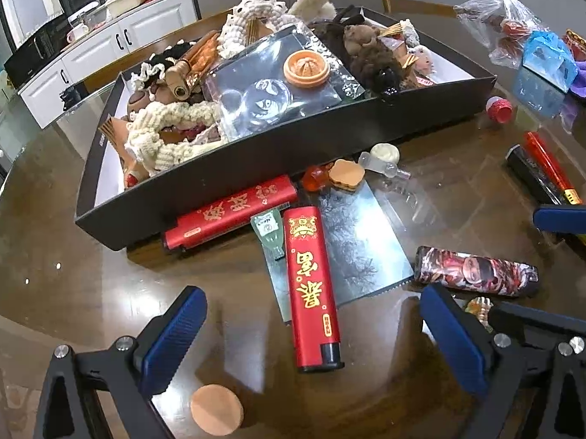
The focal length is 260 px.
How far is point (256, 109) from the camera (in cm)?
12.9
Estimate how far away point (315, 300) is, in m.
0.106
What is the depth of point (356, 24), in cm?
12.6
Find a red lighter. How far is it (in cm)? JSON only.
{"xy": [313, 304], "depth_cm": 10.5}
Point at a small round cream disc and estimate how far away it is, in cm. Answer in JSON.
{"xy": [216, 406], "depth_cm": 8.3}
